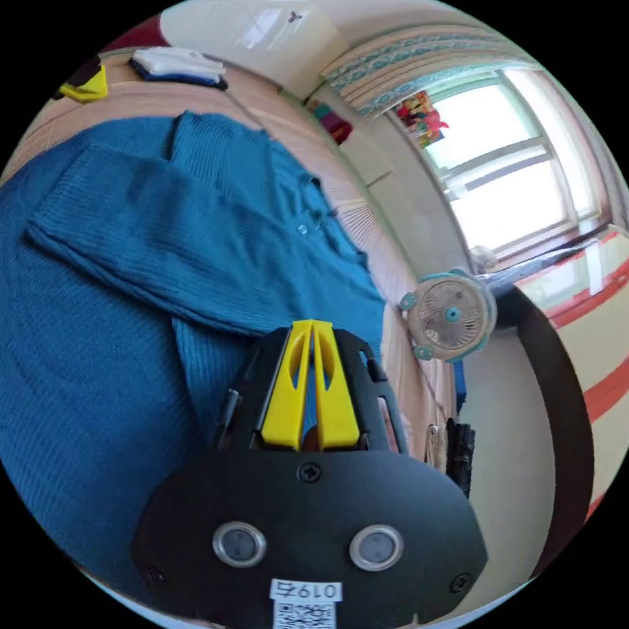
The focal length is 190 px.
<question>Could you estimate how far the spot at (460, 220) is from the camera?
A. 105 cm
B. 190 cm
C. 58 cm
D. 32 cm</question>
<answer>B. 190 cm</answer>
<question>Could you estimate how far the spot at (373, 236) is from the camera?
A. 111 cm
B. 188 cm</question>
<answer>A. 111 cm</answer>
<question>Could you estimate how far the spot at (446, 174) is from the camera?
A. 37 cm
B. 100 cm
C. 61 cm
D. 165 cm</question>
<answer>D. 165 cm</answer>
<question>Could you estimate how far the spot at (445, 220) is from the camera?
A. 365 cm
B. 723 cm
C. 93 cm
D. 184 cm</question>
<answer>D. 184 cm</answer>
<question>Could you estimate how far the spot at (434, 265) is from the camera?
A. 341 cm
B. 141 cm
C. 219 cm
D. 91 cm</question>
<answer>C. 219 cm</answer>
